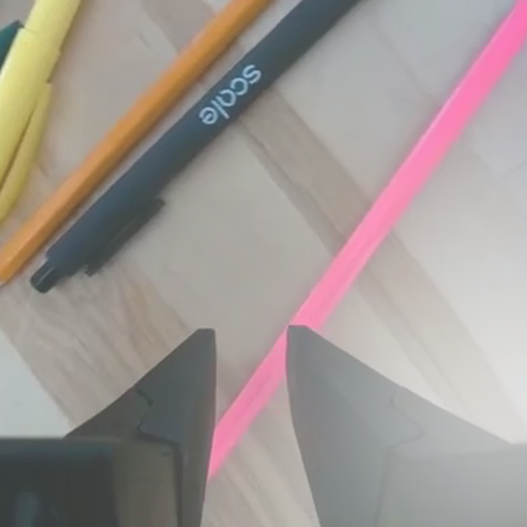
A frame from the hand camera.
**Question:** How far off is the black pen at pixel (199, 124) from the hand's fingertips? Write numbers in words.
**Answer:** Six centimetres.

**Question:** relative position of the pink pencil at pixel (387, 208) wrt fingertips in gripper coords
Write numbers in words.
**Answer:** Three centimetres right, then three centimetres up, then two centimetres forward.

